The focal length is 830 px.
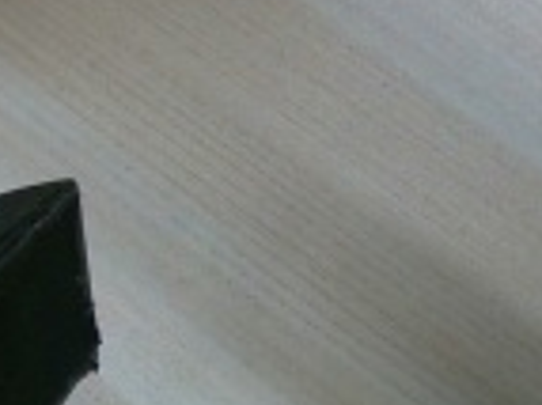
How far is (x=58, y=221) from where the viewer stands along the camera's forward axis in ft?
0.282

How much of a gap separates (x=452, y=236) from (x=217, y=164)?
4.8cm

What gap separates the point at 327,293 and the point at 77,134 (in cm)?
5.9

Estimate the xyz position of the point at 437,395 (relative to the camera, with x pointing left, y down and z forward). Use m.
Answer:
(-0.031, 0.035, 0.149)

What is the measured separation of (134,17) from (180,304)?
5.9cm

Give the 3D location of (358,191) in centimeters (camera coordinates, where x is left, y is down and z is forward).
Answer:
(-1.7, -0.2, 15.8)

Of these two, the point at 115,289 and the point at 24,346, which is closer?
the point at 24,346

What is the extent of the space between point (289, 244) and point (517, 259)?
0.141 ft

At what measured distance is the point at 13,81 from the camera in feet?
0.572

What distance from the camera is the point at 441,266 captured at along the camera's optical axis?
15.3cm

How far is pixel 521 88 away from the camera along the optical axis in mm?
155

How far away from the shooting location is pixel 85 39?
0.173 metres

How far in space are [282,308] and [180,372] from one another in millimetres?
22

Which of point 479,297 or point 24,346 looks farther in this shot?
point 479,297

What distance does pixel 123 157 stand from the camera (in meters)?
0.168

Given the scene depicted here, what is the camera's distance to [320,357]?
6.08 inches

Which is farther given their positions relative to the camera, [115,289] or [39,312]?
[115,289]

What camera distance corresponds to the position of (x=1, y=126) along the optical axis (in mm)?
173

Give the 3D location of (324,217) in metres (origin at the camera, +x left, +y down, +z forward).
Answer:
(-0.011, 0.003, 0.158)

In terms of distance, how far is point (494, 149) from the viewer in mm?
154
